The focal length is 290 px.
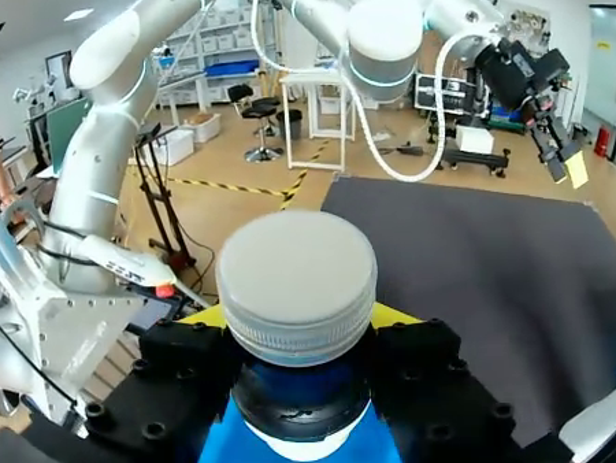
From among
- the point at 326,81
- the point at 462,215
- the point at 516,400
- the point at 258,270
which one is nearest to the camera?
the point at 258,270

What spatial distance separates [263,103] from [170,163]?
102.9 centimetres

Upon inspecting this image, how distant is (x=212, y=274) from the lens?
1419 mm

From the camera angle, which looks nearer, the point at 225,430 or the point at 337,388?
the point at 337,388

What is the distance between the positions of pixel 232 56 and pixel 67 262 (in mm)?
4190

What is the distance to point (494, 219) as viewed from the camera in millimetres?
466

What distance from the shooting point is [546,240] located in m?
0.407

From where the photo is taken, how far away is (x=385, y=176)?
213.2 cm

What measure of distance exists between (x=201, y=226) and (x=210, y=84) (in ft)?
10.151

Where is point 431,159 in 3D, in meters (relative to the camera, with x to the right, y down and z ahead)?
(1.088, -0.611, 2.321)

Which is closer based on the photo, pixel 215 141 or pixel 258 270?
pixel 258 270

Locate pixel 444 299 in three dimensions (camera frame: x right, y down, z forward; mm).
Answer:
(178, 94, 347)

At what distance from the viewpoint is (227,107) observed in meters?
3.869

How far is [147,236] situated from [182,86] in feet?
10.949

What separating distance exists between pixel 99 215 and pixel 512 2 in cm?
473.8

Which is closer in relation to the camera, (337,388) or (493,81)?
(337,388)

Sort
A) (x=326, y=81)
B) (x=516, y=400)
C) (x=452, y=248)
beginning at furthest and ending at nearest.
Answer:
1. (x=326, y=81)
2. (x=452, y=248)
3. (x=516, y=400)

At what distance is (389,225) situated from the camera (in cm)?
47.5

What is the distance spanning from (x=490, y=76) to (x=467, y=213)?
292 mm

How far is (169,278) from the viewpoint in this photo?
0.400 m

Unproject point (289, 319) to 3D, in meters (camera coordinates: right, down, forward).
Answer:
(-0.004, 0.021, 0.068)

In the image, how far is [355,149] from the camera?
8.245ft

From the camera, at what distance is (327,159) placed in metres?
2.374
